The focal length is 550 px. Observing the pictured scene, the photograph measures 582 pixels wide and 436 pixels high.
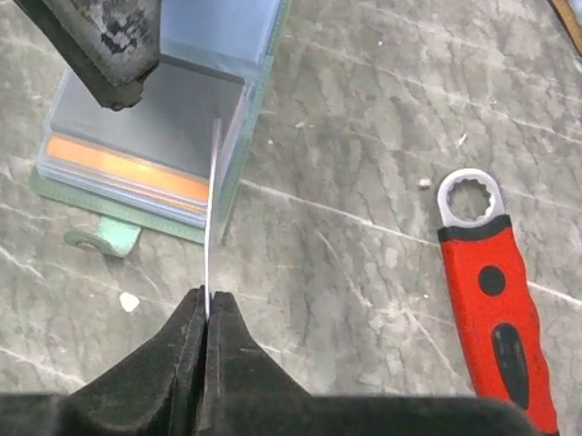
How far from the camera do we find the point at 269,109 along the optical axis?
0.936 ft

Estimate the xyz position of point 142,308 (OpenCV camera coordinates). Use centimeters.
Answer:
(-7.6, 4.6, 27.3)

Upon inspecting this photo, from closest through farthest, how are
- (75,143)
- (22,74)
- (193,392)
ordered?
(193,392)
(75,143)
(22,74)

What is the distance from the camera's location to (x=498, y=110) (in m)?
0.290

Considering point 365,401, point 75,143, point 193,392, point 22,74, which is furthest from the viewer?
point 22,74

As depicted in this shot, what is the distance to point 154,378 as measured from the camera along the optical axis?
0.083 meters

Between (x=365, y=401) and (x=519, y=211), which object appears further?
(x=519, y=211)

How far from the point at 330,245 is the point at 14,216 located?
0.540 ft

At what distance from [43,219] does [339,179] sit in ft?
0.506

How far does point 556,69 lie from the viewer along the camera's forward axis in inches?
11.53

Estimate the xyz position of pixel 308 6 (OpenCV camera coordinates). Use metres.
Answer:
(0.008, -0.109, 0.291)

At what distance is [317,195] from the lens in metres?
0.282

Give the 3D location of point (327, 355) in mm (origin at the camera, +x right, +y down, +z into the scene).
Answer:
(18, 68, 275)

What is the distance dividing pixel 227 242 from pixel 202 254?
0.56 inches

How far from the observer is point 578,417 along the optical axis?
0.911 feet

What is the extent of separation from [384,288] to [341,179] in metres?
0.059

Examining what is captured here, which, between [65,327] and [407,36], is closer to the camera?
[65,327]

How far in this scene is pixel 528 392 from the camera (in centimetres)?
26.2

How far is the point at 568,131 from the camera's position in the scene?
0.953 feet

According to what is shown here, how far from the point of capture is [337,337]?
27.6 cm

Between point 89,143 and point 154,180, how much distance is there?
0.122 feet

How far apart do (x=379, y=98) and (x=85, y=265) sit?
173 millimetres
